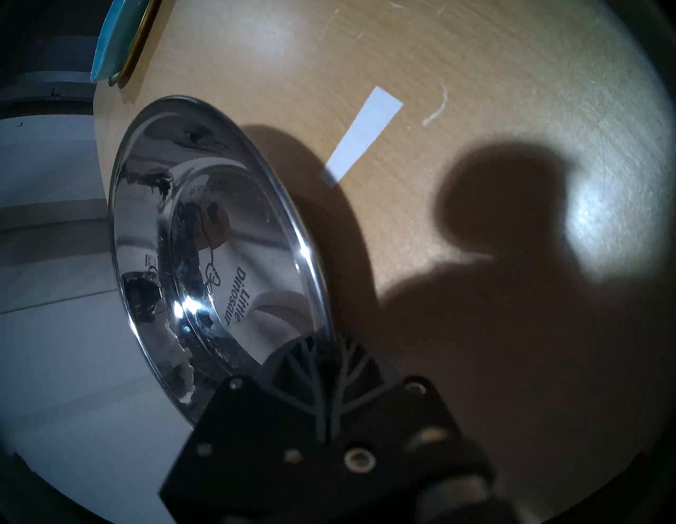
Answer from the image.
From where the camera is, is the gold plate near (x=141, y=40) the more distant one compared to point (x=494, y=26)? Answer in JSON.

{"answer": true}

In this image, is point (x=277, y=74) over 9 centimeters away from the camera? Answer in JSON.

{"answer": true}

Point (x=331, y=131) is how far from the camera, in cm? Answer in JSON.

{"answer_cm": 11.5}

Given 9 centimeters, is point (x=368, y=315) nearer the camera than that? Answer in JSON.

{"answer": false}

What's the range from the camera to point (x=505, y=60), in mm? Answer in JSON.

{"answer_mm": 69}

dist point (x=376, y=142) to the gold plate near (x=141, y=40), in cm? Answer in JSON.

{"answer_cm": 39.0}

